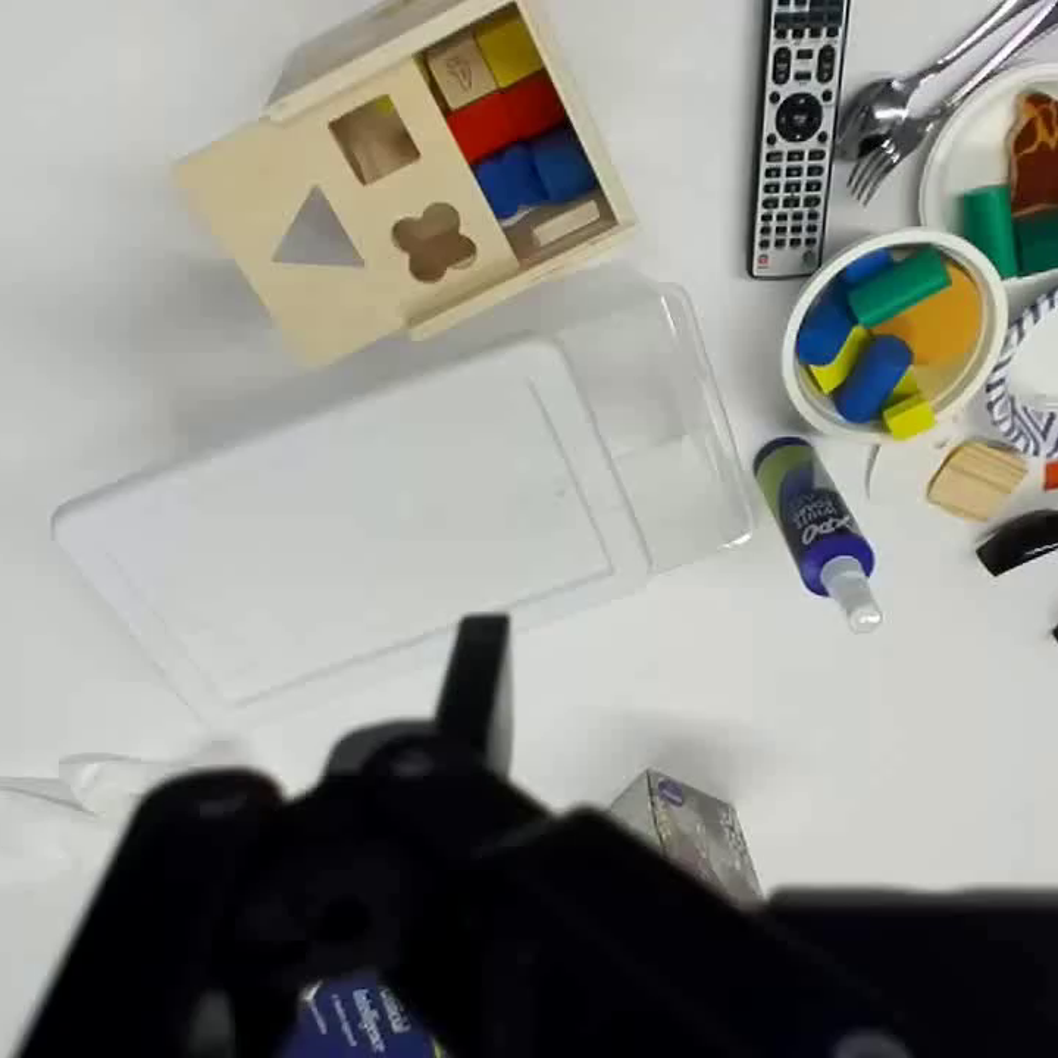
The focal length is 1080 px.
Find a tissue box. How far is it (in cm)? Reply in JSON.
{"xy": [682, 830], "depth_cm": 95.9}
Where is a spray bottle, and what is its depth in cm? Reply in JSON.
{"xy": [807, 516], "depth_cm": 74.4}
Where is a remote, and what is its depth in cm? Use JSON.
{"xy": [797, 141], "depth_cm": 67.6}
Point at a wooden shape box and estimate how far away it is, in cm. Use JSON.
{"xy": [443, 191], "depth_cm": 55.2}
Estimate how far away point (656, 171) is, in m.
0.699
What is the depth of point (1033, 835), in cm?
113.7
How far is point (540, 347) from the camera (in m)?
0.613
